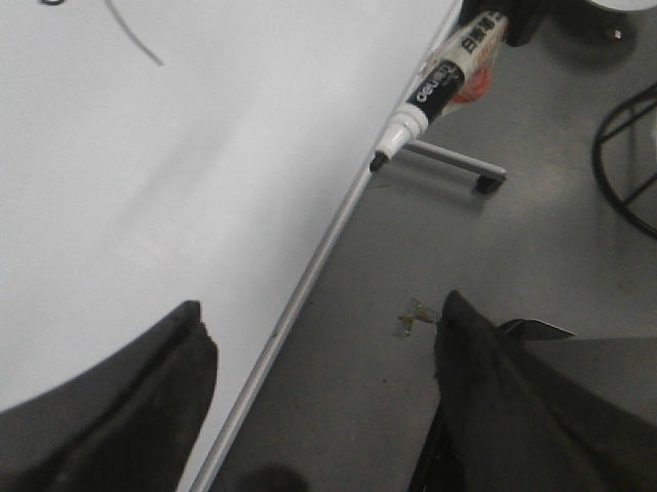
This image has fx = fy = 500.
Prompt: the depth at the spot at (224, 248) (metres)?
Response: Maybe 0.405 m.

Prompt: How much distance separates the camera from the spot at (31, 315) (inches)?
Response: 12.2 in or so.

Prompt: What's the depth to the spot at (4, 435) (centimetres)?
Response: 6.5 cm or so.

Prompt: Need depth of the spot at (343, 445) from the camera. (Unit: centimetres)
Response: Depth: 104.5 cm.

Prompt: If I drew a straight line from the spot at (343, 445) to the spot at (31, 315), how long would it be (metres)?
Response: approx 0.865 m

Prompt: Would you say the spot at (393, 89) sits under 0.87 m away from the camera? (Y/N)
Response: Y

